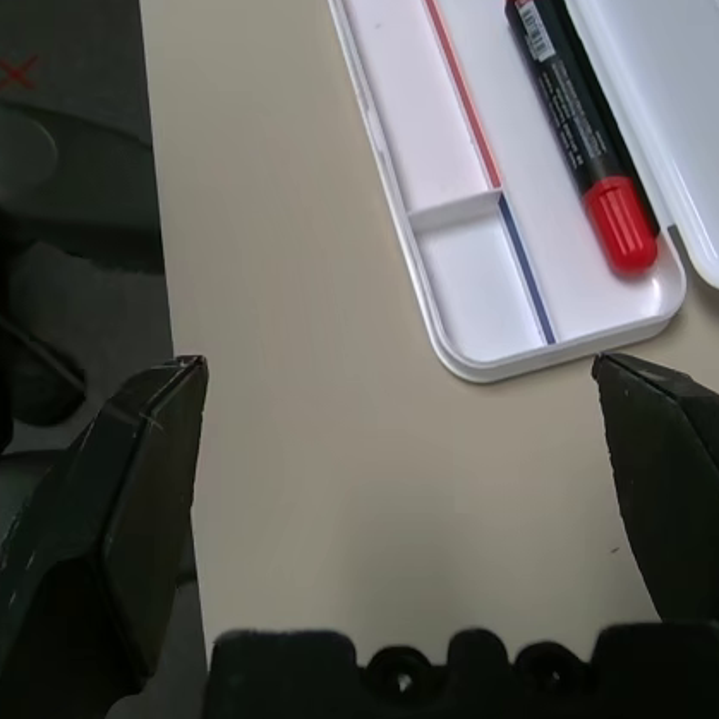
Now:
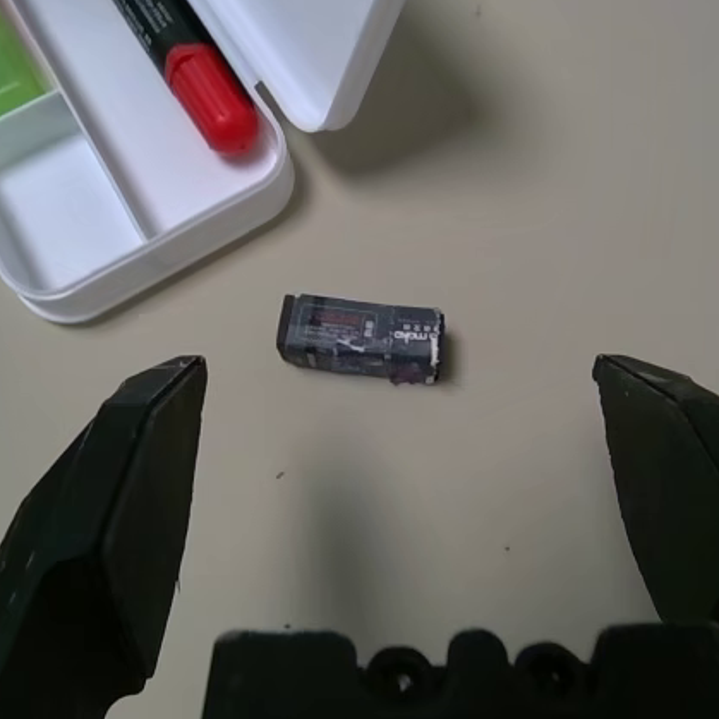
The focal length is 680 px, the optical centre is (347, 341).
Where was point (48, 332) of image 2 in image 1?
[450, 383]
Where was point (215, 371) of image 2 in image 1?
[579, 454]
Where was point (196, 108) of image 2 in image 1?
[610, 232]
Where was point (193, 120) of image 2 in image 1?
[601, 239]
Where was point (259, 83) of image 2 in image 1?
[673, 226]
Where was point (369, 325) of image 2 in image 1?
out of view
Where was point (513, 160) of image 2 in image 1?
out of view
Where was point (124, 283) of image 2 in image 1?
[522, 364]
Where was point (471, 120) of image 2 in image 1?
out of view
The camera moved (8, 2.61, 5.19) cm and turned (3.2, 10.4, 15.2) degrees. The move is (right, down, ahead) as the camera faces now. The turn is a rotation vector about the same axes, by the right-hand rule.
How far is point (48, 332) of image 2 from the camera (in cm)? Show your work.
Same point in image 1: (450, 383)
Lens distortion: small
With the camera's turn undone = (450, 383) rotated by (-3.2, -10.4, -15.2) degrees = (340, 408)
Parallax in x = 340 − 48 = 292 px
Pixels from centre = 340 − 347 = -7 px
Depth = (focal length × move right − pixels from centre × move ahead) / parallax = (680 × 8 − (-7) × 5.19) / 292 = (5440 − (-36.33)) / 292 = 5476.33 / 292 = 18.8 cm
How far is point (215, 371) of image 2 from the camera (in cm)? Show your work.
Same point in image 1: (579, 454)
Lens distortion: small
With the camera's turn undone = (579, 454) rotated by (-3.2, -10.4, -15.2) degrees = (476, 440)
Parallax in x = 476 − 215 = 261 px
Pixels from centre = 476 − 347 = 129 px
Depth = (focal length × move right − pixels from centre × move ahead) / parallax = (680 × 8 − 129 × 5.19) / 261 = (5440 − 669.51) / 261 = 4770.49 / 261 = 18.3 cm
